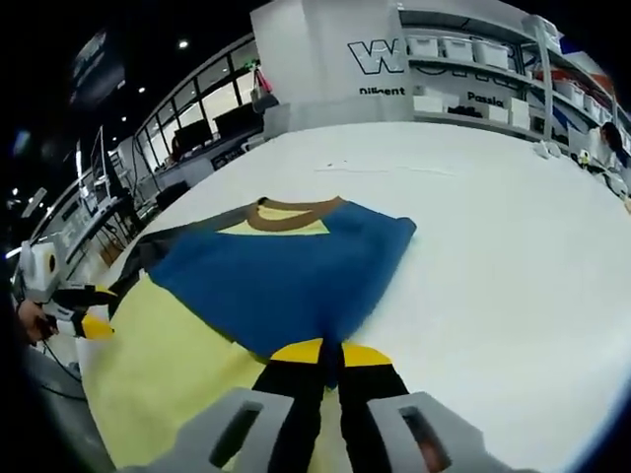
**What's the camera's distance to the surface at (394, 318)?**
It's roughly 134 mm from the lens.

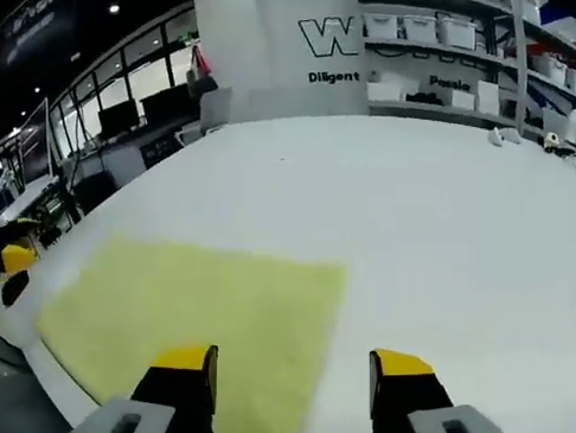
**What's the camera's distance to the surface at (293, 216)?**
It's roughly 354 mm from the lens.

